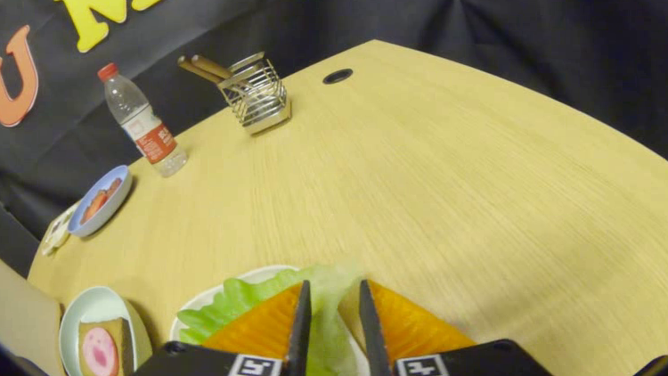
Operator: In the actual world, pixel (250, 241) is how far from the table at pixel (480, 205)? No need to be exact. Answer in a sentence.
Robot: From pixel (250, 241) to the table at pixel (480, 205) it is 8 inches.
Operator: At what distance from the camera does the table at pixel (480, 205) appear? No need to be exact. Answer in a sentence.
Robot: From the viewpoint of this photo, the table at pixel (480, 205) is 7 inches away.
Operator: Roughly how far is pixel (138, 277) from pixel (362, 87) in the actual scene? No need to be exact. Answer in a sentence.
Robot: Pixel (138, 277) and pixel (362, 87) are 17 inches apart.
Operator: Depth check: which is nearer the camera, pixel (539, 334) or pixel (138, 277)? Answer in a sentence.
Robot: Comparing pixel (539, 334) and pixel (138, 277), the smaller distance from the camera belongs to pixel (539, 334).
